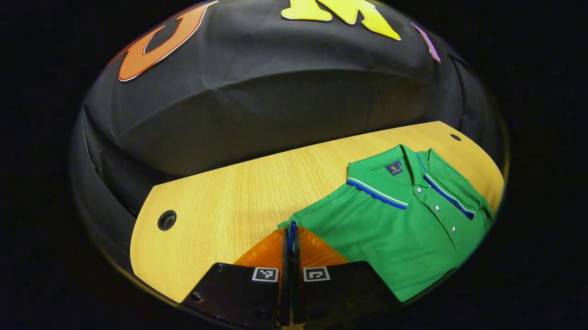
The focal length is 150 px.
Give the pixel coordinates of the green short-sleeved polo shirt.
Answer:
[399,229]

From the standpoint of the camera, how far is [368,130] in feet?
1.024

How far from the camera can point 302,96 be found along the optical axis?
0.229 metres

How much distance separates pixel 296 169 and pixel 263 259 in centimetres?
17.0

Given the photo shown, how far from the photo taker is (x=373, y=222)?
145 mm

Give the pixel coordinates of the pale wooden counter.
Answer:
(239,196)

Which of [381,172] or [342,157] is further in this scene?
[342,157]

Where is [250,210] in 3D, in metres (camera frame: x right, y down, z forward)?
(-0.056, 0.062, 0.177)

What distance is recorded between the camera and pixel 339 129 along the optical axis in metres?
0.293

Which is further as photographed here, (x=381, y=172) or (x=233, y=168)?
(x=233, y=168)

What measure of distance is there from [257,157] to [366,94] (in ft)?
0.915

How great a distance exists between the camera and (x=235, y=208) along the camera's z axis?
0.182 m

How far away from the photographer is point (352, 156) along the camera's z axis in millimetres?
244

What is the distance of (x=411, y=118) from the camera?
0.321 meters

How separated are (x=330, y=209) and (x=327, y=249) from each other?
79 mm

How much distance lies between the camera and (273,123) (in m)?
0.253

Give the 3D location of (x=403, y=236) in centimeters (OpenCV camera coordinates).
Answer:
(12.9, 9.0, 11.7)

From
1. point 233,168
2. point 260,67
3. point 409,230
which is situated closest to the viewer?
point 409,230

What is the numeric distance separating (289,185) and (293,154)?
3.51 inches
